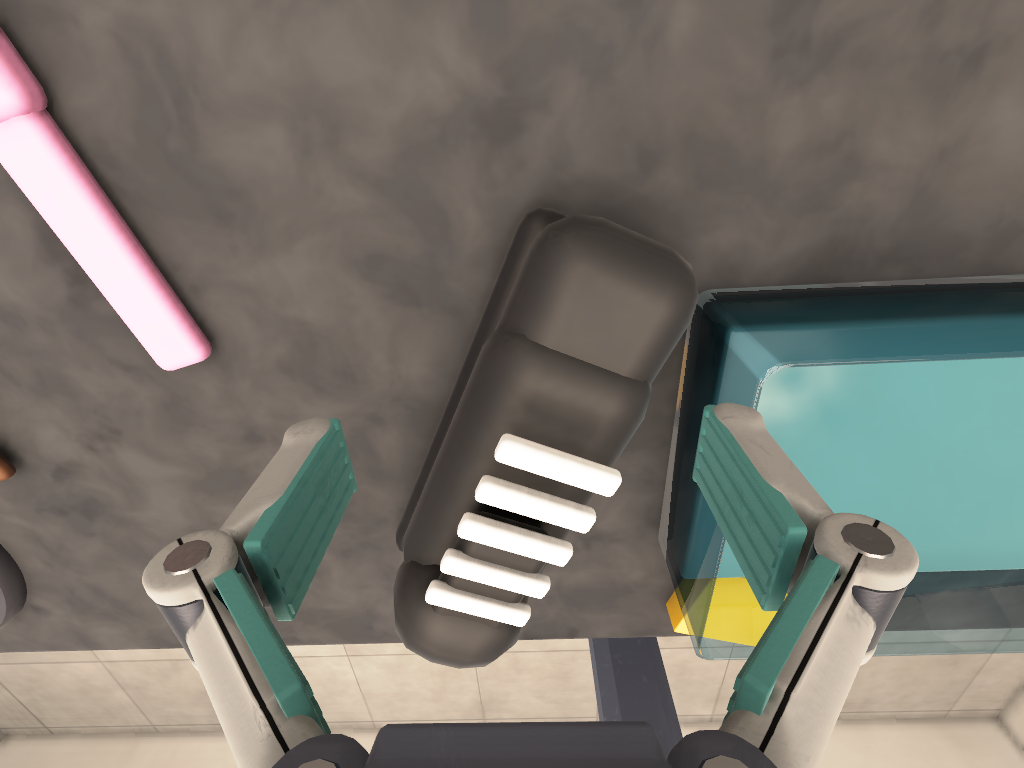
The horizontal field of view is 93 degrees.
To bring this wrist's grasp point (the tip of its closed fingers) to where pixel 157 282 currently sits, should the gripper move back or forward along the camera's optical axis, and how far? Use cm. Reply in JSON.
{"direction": "forward", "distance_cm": 14.6}

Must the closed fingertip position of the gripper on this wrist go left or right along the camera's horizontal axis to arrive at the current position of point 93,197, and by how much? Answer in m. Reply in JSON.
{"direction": "left", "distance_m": 0.225}

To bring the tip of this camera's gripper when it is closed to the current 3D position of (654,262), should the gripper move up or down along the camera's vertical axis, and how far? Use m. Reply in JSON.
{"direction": "up", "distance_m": 0.072}

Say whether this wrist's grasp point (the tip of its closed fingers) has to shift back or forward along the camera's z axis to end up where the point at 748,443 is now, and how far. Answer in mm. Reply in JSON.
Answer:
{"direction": "back", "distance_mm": 25}

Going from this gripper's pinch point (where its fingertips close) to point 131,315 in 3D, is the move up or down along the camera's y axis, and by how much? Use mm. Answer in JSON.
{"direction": "up", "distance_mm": 58}

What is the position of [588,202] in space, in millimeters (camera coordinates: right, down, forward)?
(43, -101, 269)

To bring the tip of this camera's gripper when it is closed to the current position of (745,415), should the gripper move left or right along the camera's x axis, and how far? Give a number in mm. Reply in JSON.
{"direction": "right", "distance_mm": 55}

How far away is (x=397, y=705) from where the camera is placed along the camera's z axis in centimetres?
188.1

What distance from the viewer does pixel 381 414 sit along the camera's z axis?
0.341 metres

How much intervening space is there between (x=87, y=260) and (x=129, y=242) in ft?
0.081

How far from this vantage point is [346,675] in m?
1.780

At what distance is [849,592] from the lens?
0.081 m

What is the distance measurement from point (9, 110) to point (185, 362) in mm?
141

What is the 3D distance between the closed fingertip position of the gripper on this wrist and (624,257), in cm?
11.7

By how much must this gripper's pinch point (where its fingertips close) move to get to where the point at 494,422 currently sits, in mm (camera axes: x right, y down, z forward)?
(-11, 2, 106)

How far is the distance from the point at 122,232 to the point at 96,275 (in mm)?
30

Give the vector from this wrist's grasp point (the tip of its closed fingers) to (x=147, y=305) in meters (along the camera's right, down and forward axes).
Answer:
(-0.215, -0.063, 0.147)

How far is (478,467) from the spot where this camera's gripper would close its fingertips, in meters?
0.124

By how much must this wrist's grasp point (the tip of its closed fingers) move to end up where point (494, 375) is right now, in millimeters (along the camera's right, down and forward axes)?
(-11, -21, 100)

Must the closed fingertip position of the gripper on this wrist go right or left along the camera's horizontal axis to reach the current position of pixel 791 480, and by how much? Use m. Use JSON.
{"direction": "right", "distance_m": 0.055}
